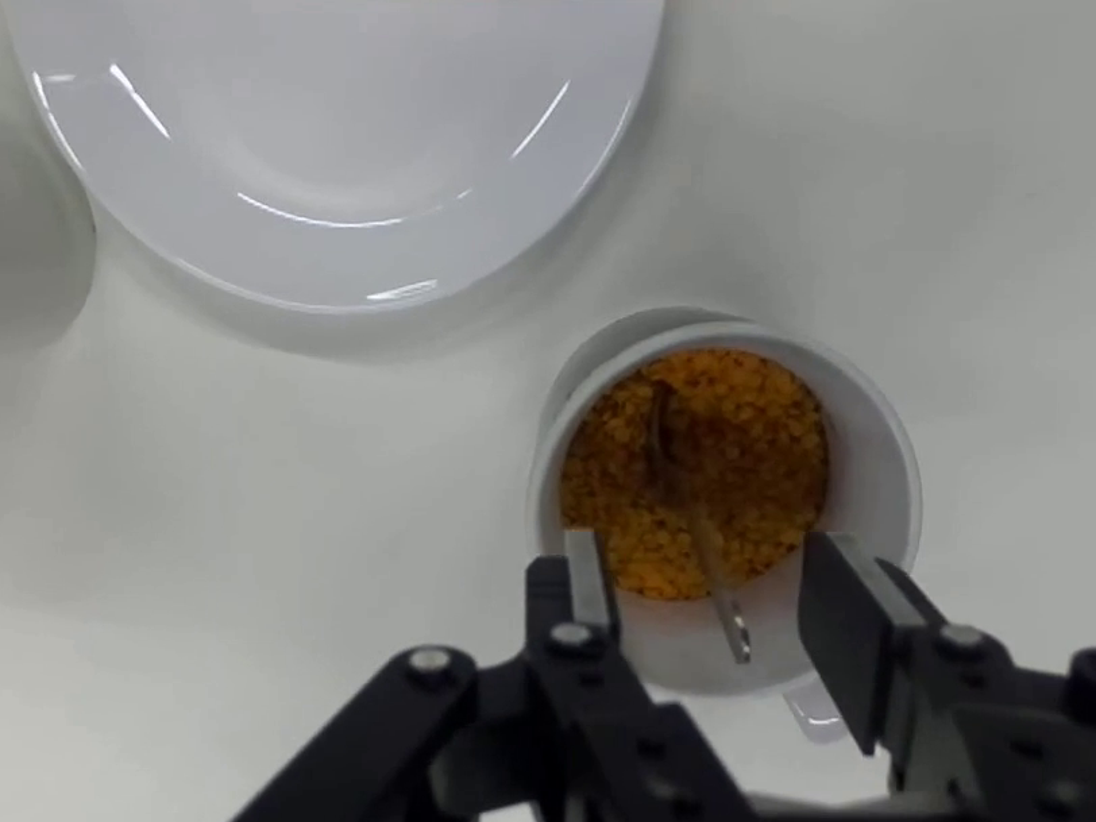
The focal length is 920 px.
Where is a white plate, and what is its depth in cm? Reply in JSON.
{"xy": [339, 142], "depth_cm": 28.4}
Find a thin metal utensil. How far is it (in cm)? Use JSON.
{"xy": [663, 466], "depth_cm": 25.3}
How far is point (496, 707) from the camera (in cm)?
11.8
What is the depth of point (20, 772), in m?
0.342
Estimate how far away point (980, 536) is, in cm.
30.7
